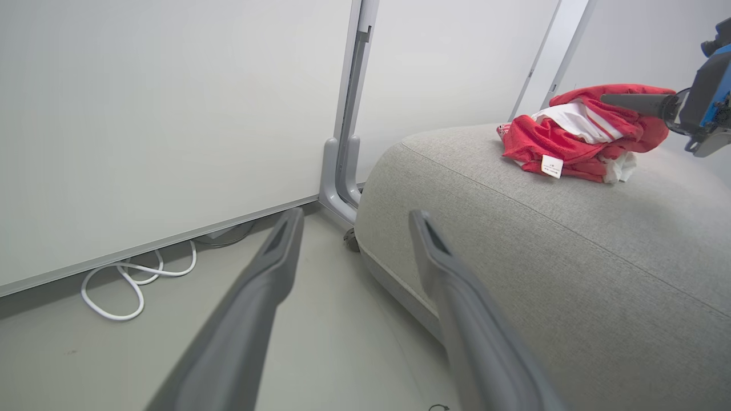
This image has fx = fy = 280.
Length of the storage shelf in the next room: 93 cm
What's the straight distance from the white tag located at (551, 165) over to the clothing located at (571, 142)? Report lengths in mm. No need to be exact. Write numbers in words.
thirty-nine millimetres
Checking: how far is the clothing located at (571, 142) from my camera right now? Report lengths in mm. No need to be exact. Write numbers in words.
three hundred fifty-six millimetres
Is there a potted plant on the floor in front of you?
No, there is no potted plant on the floor.
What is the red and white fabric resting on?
A grey upholstered seat
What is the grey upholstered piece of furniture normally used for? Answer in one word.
Sitting
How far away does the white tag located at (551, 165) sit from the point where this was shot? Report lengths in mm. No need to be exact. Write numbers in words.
three hundred fifty-seven millimetres
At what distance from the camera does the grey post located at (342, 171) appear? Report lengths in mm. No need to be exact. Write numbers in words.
seven hundred ninety millimetres
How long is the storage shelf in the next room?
93 cm
